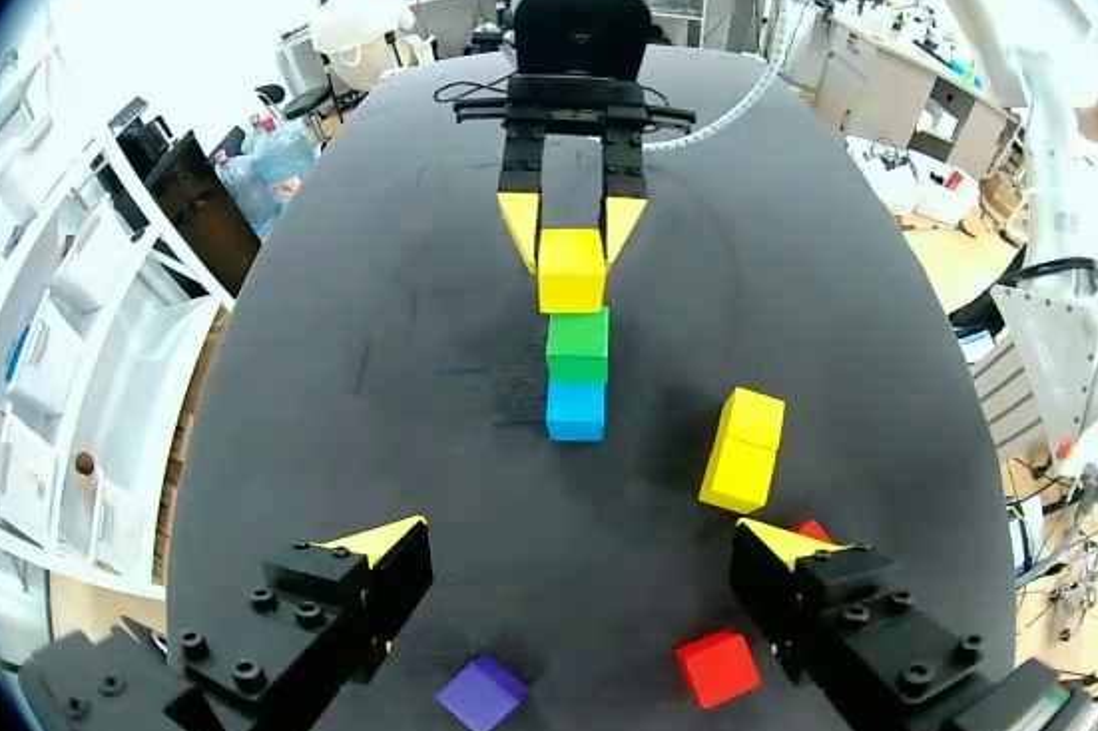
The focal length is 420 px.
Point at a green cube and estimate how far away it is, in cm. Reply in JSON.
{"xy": [580, 333], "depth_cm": 20.6}
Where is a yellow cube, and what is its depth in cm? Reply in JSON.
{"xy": [570, 253], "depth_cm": 19.3}
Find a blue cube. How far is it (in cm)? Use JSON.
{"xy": [574, 403], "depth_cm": 21.9}
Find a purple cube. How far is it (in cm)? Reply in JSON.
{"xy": [487, 692], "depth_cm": 15.0}
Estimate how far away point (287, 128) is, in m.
1.341
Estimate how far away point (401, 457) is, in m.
0.239
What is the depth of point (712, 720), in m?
0.159
